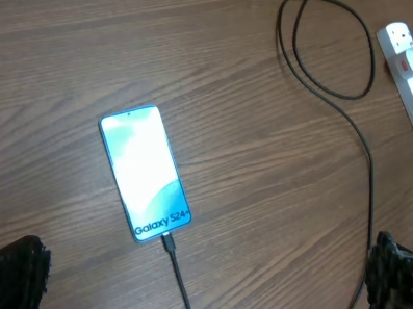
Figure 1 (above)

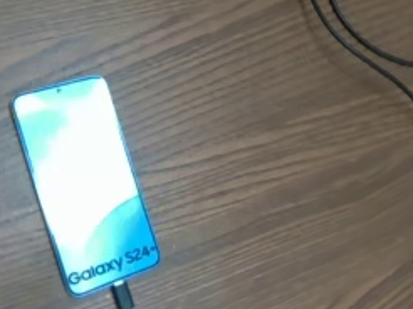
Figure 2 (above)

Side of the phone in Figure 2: left.
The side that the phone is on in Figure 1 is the left.
